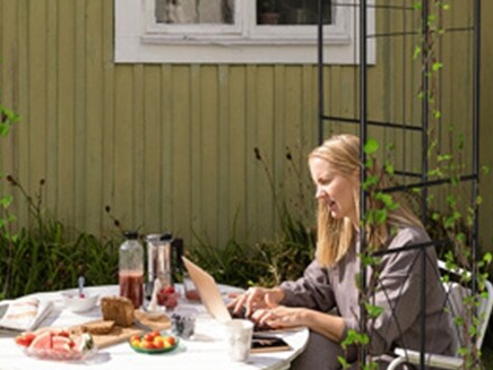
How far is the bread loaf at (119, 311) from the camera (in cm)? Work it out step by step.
Endpoints: (100, 311), (134, 311)
Real size ≈ 12.5 cm
Size in pixels = 134 - 100 = 34 px
Focal length ≈ 1350 px
Distance from the camera = focal length × real size / size in pixels = 1350 × 12.5 / 34 = 496.3 cm
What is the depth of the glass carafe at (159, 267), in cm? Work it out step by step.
Endpoints: (157, 234), (163, 309)
Real size ≈ 29.7 cm
Size in pixels = √((163 - 157)² + (309 - 234)²) = 75 px
Distance from the camera = focal length × real size / size in pixels = 1350 × 29.7 / 75 = 534.6 cm
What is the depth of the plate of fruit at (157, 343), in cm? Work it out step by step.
Endpoints: (129, 343), (179, 343)
Real size ≈ 17.3 cm
Size in pixels = 179 - 129 = 50 px
Distance from the camera = focal length × real size / size in pixels = 1350 × 17.3 / 50 = 467.1 cm
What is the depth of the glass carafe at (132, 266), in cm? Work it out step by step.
Endpoints: (135, 232), (133, 307)
Real size ≈ 29.6 cm
Size in pixels = √((135 - 133)² + (307 - 232)²) = 75 px
Distance from the camera = focal length × real size / size in pixels = 1350 × 29.6 / 75 = 532.8 cm
